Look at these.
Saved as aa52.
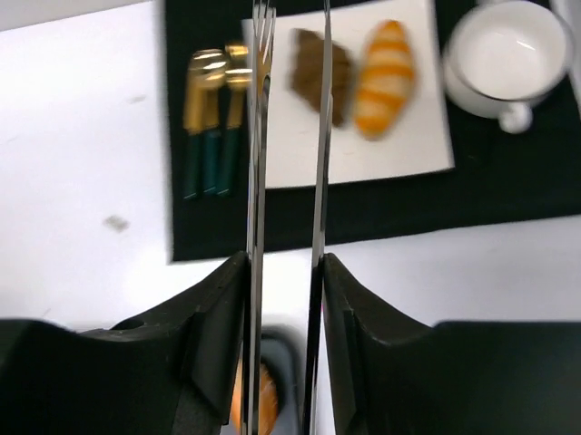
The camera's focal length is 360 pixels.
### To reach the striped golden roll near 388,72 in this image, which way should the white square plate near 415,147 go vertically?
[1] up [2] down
1

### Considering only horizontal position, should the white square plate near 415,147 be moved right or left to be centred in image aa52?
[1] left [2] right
1

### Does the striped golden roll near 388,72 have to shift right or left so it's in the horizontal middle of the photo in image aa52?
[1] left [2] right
1

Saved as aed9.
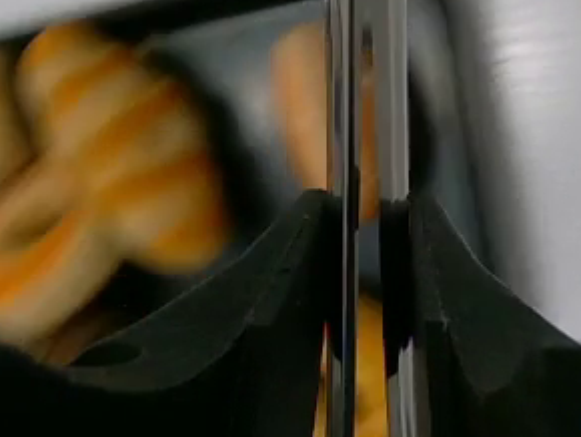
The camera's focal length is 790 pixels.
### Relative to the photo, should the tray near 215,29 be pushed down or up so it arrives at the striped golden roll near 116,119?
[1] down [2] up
1

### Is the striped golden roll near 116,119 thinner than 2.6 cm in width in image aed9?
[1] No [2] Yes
1

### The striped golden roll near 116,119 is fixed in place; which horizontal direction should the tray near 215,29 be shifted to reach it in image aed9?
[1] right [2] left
2

